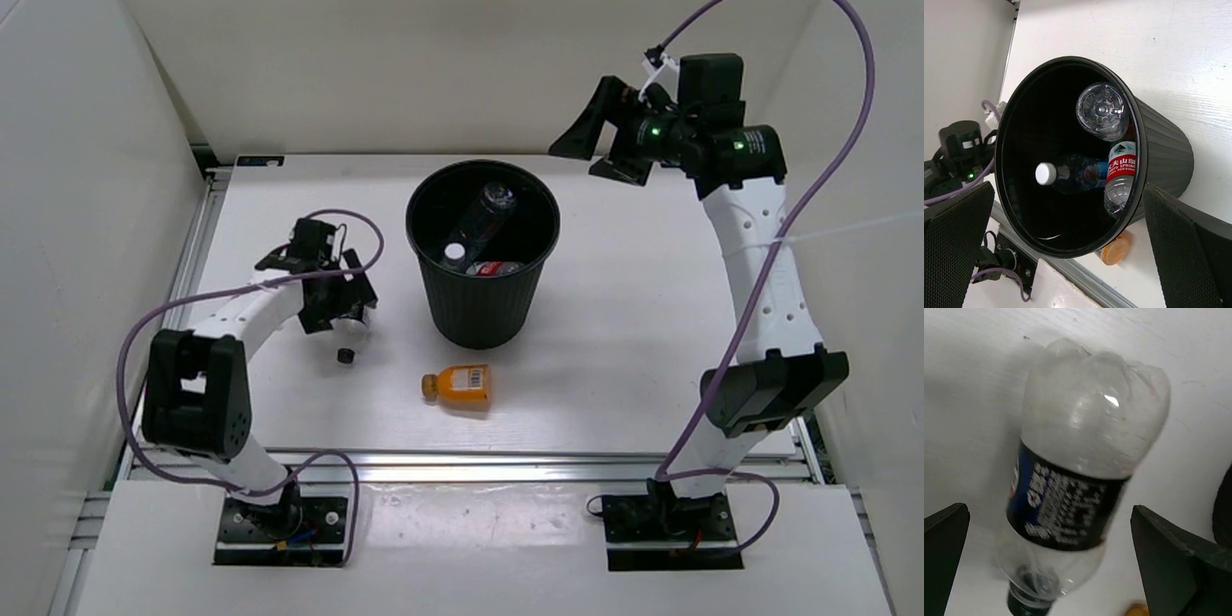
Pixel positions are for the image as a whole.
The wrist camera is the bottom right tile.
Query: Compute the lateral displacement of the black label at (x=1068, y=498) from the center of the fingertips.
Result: Right by 0.009 metres
